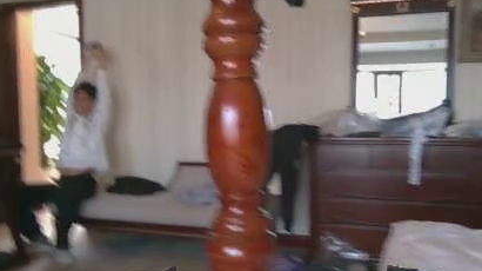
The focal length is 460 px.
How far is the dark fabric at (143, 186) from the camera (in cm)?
382.7
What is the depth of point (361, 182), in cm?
306.7
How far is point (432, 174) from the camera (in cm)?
292.2
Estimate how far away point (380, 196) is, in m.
3.032
